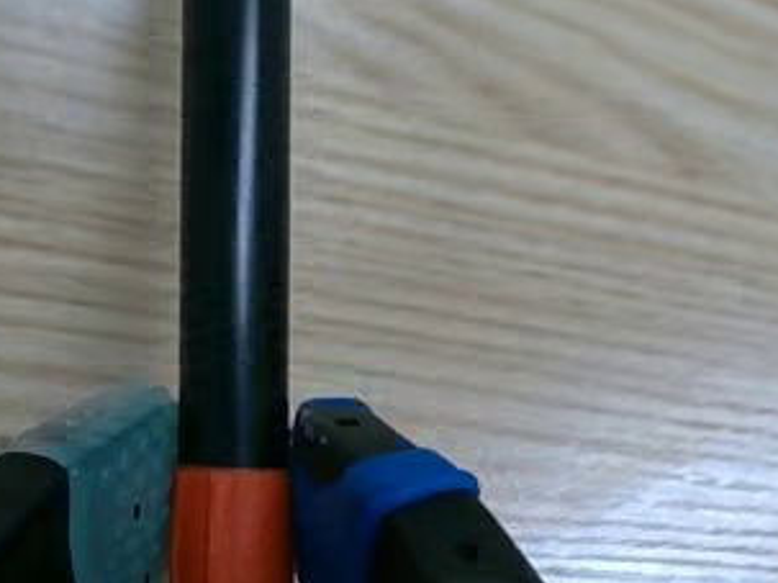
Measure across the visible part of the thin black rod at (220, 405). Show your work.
Physical size: about 1.2 cm
Edge pixels: (178, 405), (288, 405)
Size in pixels = 288 - 178 = 110 px
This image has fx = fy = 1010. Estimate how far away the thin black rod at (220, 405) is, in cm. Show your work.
Depth = focal length * physical size / size in pixels = 1010 * 1.2 / 110 = 11.0 cm
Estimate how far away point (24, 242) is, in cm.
13.4
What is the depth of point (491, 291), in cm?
15.6
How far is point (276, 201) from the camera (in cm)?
10.9
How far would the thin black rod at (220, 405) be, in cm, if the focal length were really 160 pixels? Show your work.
Depth = focal length * physical size / size in pixels = 160 * 1.2 / 110 = 1.7 cm
